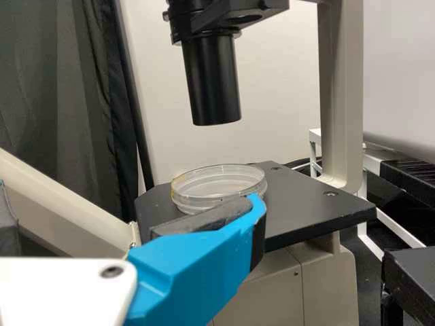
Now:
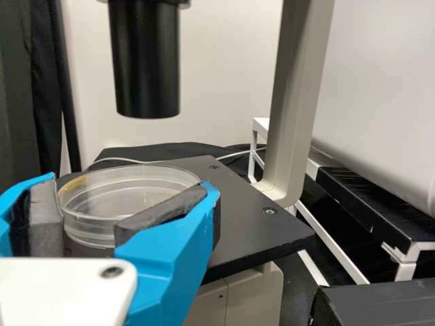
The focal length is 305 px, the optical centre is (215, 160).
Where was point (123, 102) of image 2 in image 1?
[197, 115]
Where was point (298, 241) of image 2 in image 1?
[358, 214]
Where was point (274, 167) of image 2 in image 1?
[331, 160]
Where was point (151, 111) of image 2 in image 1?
[219, 117]
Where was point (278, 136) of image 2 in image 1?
[330, 130]
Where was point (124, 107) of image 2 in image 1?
[198, 119]
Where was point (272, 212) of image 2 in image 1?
[333, 194]
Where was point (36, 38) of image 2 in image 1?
[113, 92]
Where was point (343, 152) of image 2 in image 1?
[401, 141]
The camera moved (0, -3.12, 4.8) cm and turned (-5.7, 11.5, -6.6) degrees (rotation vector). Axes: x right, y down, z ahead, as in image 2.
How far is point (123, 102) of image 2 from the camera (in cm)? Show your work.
In image 1: (197, 115)
Lens distortion: small
Without the rotation = (197, 115) rotated by (5.7, -11.5, 6.6) degrees = (141, 76)
Parallax in y = 76 - 102 = -26 px
Pixels from centre = 76 - 160 = -84 px
Depth = (focal length × move down - pixels from centre × move ahead) / parallax = (305 × (-3.12) - (-84) × 4.8) / (-26) = (-951.6 - (-403.2)) / (-26) = -548.4 / (-26) = 21.1 cm
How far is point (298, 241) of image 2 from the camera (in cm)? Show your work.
In image 1: (358, 214)
Lens distortion: small
Without the rotation = (358, 214) rotated by (5.7, -11.5, 6.6) degrees = (283, 192)
Parallax in y = 192 - 241 = -49 px
Pixels from centre = 192 - 160 = 32 px
Depth = (focal length × move down - pixels from centre × move ahead) / parallax = (305 × (-3.12) - 32 × 4.8) / (-49) = (-951.6 - 153.6) / (-49) = -1105.2 / (-49) = 22.6 cm
